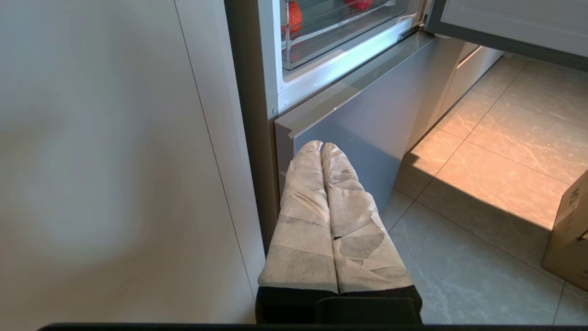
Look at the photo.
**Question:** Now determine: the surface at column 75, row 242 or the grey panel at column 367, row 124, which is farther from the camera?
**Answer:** the grey panel at column 367, row 124

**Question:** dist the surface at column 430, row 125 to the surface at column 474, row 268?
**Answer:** 81.8 cm

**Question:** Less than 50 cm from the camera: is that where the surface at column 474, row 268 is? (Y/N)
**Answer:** N

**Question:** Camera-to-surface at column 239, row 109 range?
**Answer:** 49.9 cm

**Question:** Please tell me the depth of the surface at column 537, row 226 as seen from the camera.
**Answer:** 130.2 cm

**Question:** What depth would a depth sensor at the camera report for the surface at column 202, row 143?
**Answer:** 47.3 cm

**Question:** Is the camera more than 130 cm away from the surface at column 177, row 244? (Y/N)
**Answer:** N

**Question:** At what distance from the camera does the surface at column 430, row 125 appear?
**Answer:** 169.1 cm

